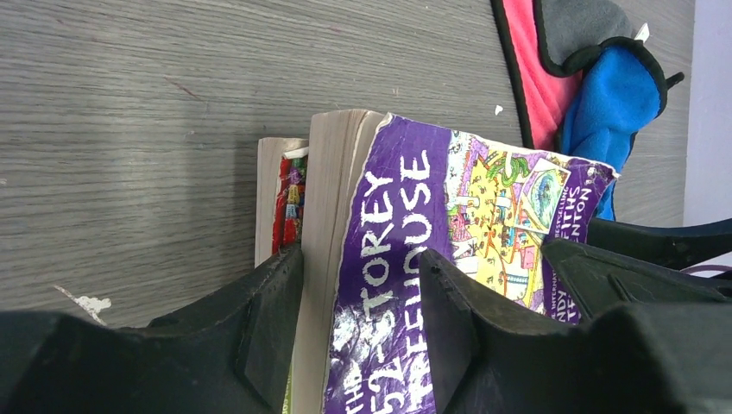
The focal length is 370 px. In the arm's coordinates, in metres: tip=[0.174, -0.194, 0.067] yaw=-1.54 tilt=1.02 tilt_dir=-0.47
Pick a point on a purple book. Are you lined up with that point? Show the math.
Purple book: pixel (466, 196)
Where the gripper would land if it went straight down: (359, 253)
Gap right in the picture ≈ 0.049 m
Gap up in the picture ≈ 0.023 m
Picture right, in the arm's axes = (cos(yaw), sin(yaw)) = (cos(-1.54), sin(-1.54)) = (0.031, -1.000)
Picture up, in the arm's axes = (-sin(yaw), cos(yaw)) = (1.000, 0.031)
Move = gap right × picture right + gap up × picture up = 0.049 × (0.031, -1.000) + 0.023 × (1.000, 0.031) = (0.025, -0.048) m
New position = tip + move = (0.174, -0.194) + (0.025, -0.048) = (0.199, -0.242) m
Length of the move = √(0.025² + (-0.048)²) = 0.054 m
Lined up (within 0.02 m)? 0.054 ≥ 0.02, so no
